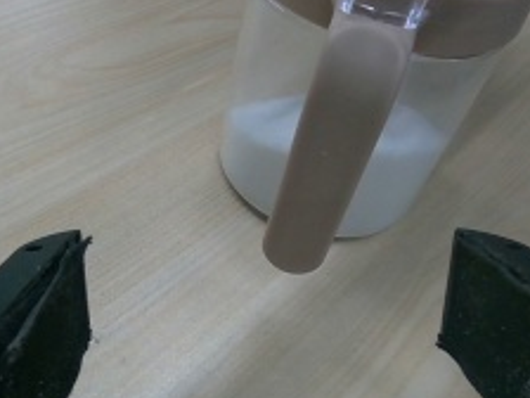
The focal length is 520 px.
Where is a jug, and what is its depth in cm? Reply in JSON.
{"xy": [384, 15], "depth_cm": 10.6}
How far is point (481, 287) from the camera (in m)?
0.09
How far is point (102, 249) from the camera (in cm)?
17.0
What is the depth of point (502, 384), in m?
0.08
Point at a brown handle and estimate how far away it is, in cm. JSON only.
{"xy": [367, 50], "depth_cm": 10.5}
